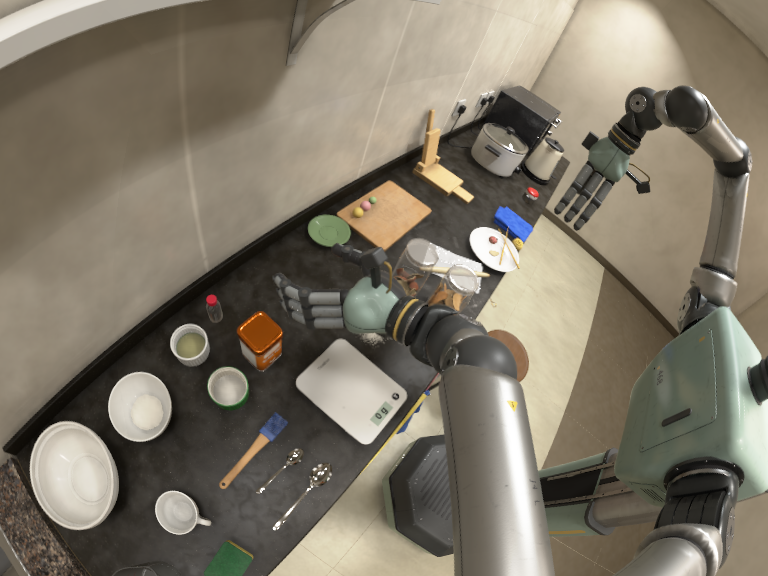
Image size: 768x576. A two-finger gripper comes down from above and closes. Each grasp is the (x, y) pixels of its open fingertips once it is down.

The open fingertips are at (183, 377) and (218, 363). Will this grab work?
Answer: No

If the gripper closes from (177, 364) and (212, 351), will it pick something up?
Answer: Yes

